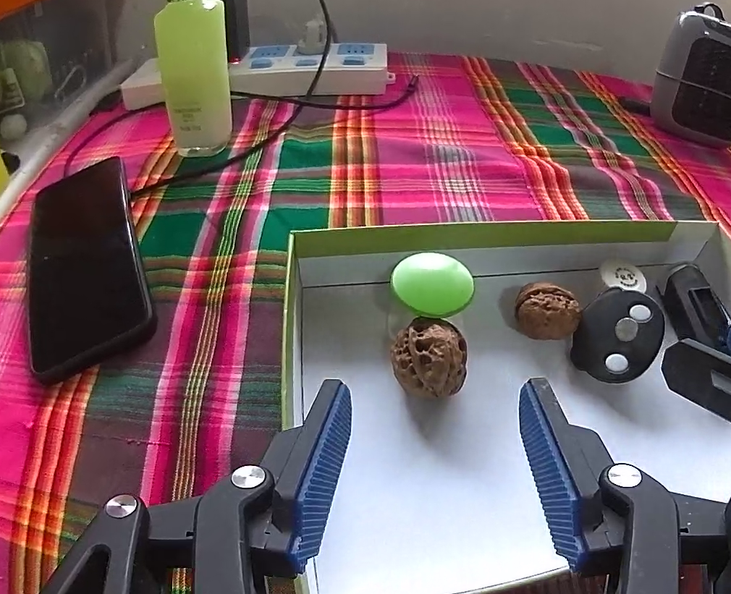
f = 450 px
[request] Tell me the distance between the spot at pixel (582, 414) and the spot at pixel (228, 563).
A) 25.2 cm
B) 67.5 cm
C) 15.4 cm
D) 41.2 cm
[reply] C
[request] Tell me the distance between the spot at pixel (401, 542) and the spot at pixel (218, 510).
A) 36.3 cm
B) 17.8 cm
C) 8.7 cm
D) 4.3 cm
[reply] C
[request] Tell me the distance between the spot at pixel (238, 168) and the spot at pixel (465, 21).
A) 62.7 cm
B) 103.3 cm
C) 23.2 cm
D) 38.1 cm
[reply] D
